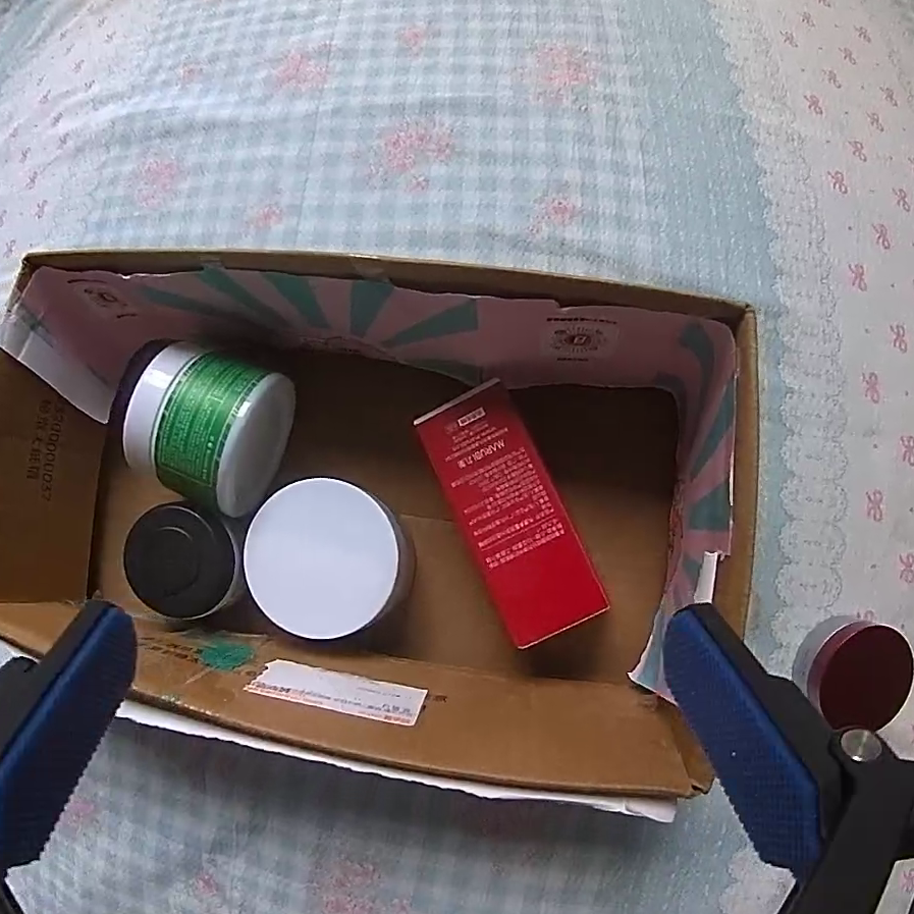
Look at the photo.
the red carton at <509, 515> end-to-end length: 4 in
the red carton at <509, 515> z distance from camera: 10 in
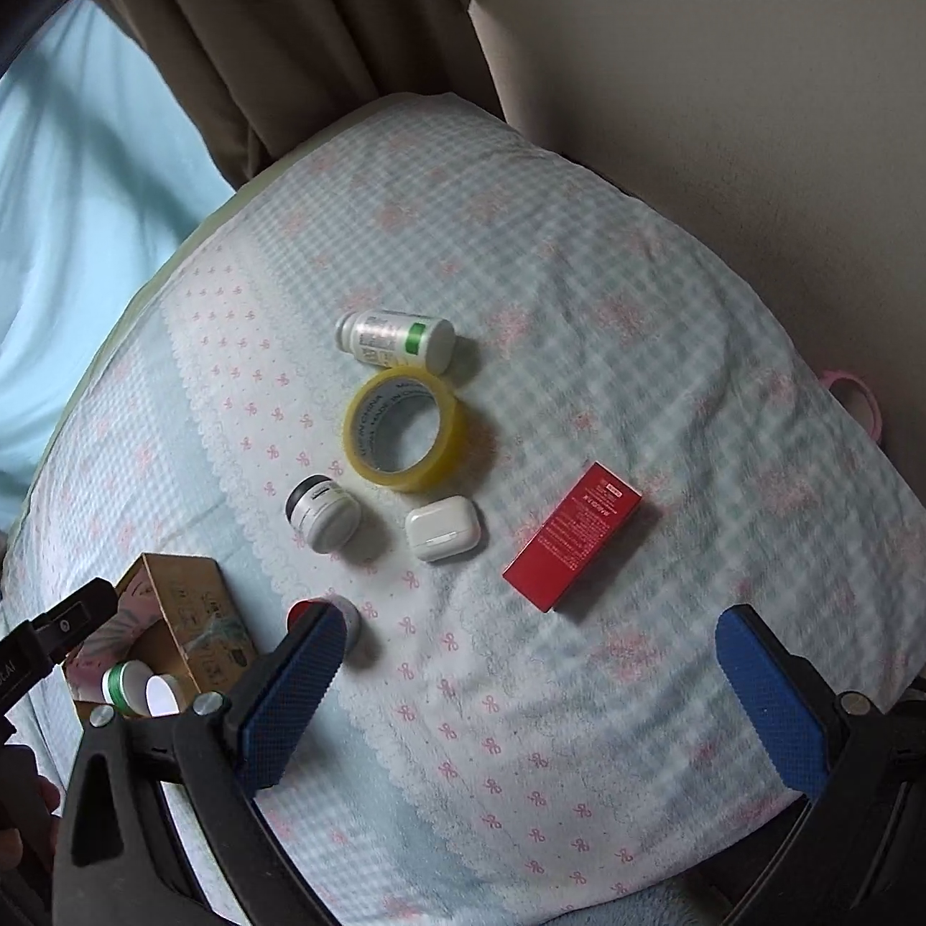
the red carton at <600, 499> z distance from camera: 12 in
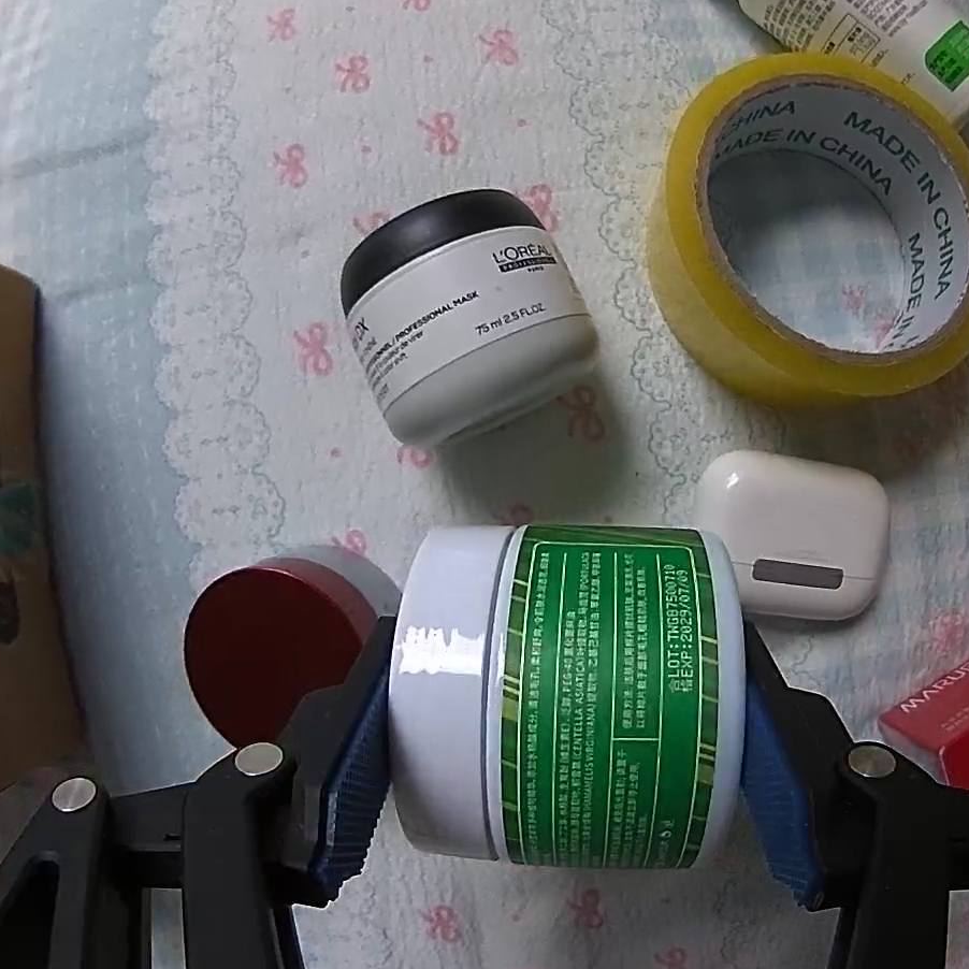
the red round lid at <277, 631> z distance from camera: 6 in
